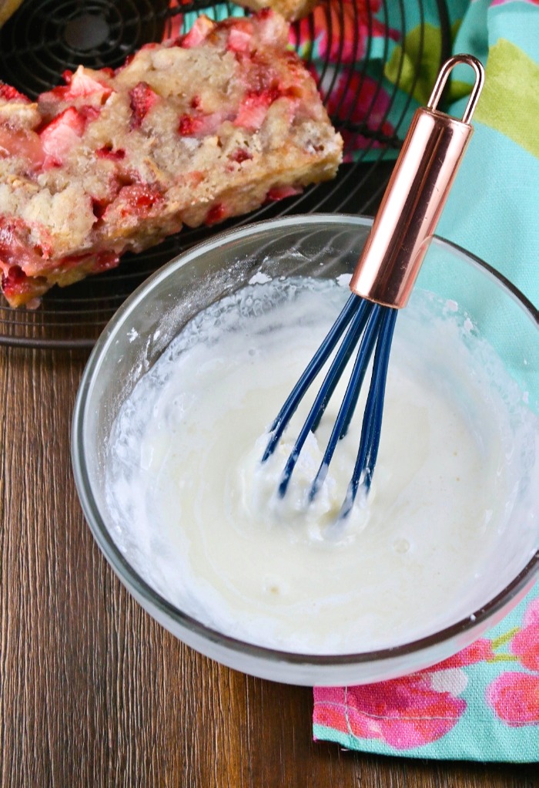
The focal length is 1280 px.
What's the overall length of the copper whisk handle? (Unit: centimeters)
8.5 centimeters.
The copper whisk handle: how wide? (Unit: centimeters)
1.9 centimeters.
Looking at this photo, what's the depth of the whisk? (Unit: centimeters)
42.1 centimeters.
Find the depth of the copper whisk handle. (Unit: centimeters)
41.0 centimeters.
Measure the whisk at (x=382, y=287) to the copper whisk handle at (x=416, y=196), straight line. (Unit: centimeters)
3.2 centimeters.
